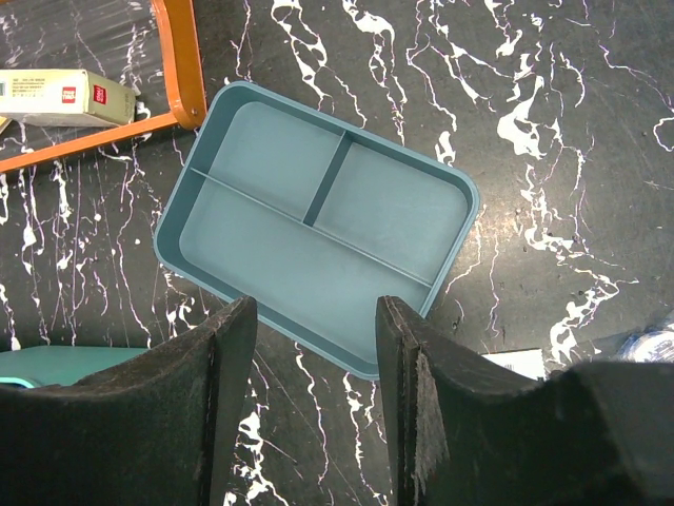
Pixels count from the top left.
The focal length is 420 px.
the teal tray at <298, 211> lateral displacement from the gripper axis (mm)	left 20
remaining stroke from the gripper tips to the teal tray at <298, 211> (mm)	155
